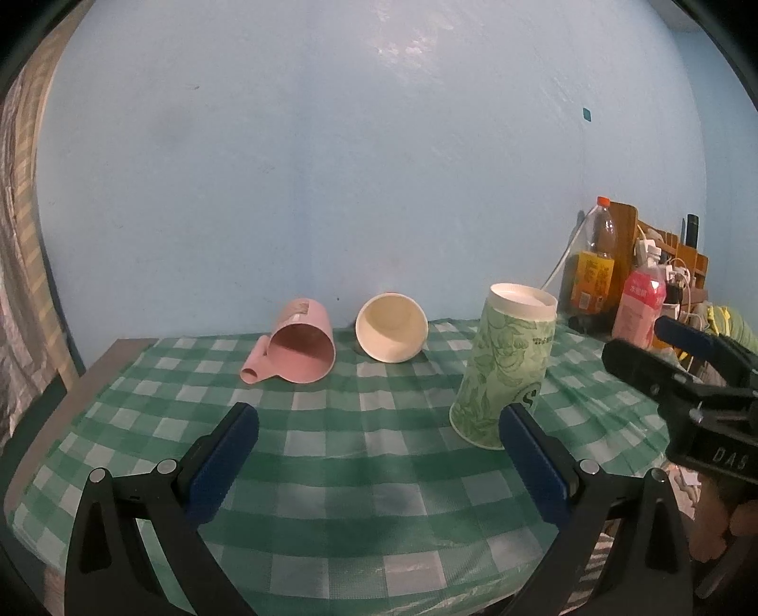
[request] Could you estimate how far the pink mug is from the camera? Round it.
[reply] Roughly 15 inches
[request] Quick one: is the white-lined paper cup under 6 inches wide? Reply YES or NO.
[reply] YES
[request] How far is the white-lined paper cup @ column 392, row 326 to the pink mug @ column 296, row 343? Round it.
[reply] Roughly 5 inches
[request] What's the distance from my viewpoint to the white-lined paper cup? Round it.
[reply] Roughly 15 inches
